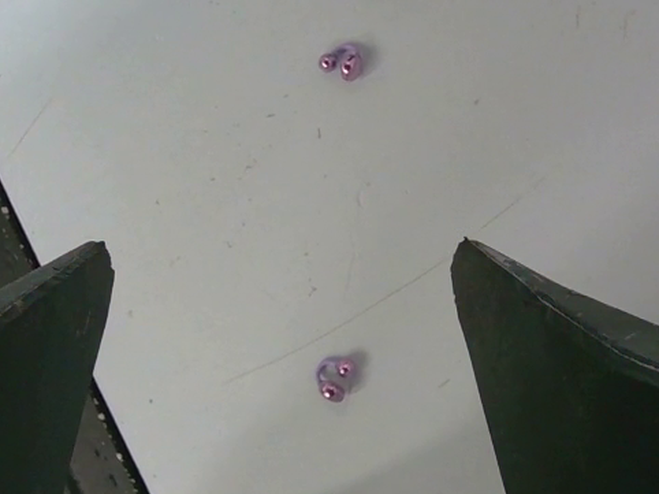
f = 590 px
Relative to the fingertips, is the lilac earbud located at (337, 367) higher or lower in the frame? Lower
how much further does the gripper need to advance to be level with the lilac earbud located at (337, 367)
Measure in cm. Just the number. 7.7
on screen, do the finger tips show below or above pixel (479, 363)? Above
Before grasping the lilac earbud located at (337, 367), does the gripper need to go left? No
